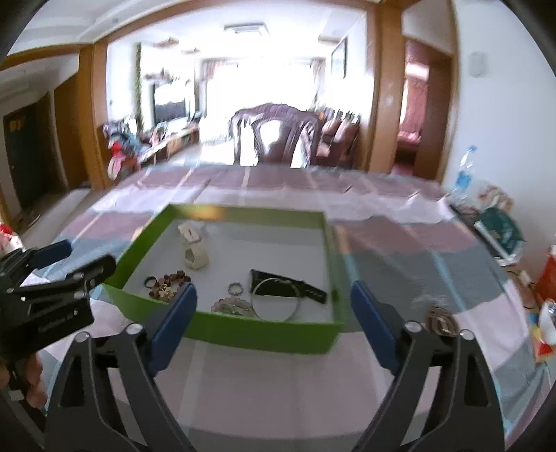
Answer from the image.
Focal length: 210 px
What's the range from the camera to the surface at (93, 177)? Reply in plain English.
The z-distance from the camera to the surface at (93, 177) is 7.6 feet.
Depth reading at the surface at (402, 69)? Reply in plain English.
The photo places the surface at (402, 69) at a depth of 4.6 feet.
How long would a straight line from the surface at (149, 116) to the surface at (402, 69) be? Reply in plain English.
The distance separating the surface at (149, 116) and the surface at (402, 69) is roughly 13.4 feet.
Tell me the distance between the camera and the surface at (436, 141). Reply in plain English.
The distance between the lens and the surface at (436, 141) is 7.1 feet.
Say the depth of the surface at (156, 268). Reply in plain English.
Measured from the camera, the surface at (156, 268) is 1.0 feet away.
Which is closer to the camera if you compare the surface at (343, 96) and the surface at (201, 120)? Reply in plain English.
Comparing the surface at (343, 96) with the surface at (201, 120), the nearer to the camera is the surface at (343, 96).
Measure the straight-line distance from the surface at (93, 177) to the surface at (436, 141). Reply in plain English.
The surface at (93, 177) and the surface at (436, 141) are 16.5 feet apart.
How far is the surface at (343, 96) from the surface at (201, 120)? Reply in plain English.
Taking depth into account, the surface at (343, 96) and the surface at (201, 120) are 11.4 feet apart.
